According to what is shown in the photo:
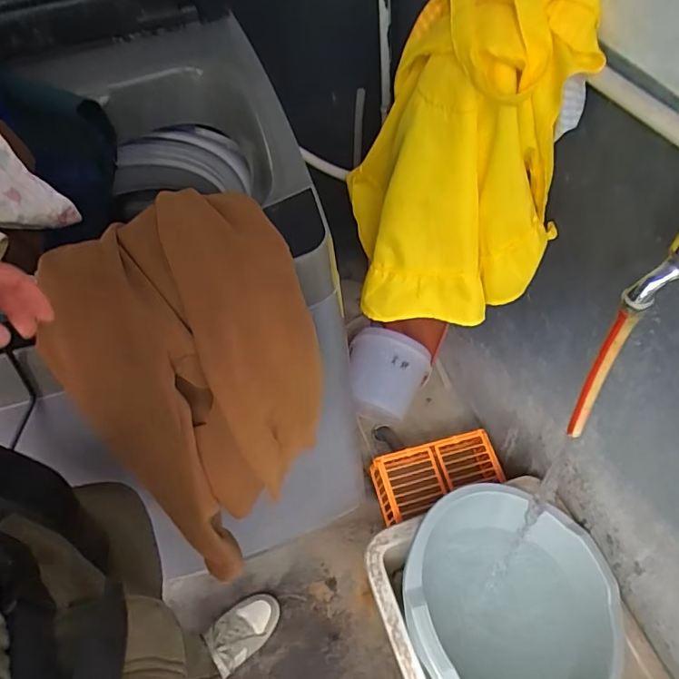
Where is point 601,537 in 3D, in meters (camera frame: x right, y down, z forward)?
(0.458, 0.347, 0.936)

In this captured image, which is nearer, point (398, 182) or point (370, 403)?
point (398, 182)

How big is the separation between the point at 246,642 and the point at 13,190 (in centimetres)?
90.3

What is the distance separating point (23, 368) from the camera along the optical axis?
48.5 cm

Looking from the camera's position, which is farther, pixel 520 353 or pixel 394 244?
pixel 520 353

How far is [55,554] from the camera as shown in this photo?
1.155 ft

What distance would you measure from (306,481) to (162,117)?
66.5 cm

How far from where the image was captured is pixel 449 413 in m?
1.36

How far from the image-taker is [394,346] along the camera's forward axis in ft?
4.09

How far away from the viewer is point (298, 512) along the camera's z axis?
1.06m

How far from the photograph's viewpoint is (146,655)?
0.35 metres

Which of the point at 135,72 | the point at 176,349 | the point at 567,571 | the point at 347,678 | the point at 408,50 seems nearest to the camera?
the point at 176,349

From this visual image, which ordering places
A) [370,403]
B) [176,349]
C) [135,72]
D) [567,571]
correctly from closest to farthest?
[176,349], [135,72], [567,571], [370,403]

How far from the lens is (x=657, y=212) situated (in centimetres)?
58.7

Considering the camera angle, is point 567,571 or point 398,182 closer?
point 398,182

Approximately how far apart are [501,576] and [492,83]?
2.694ft

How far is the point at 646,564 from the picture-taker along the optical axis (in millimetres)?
823

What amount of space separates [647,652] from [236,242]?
94.1 centimetres

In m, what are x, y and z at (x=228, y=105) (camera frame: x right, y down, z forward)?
(-0.150, -0.315, 0.721)

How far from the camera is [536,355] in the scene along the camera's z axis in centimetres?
94.0

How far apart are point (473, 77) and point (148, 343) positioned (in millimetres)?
452

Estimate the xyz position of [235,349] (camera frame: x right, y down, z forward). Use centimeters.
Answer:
(-9.9, 0.9, 51.0)

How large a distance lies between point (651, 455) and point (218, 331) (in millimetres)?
609
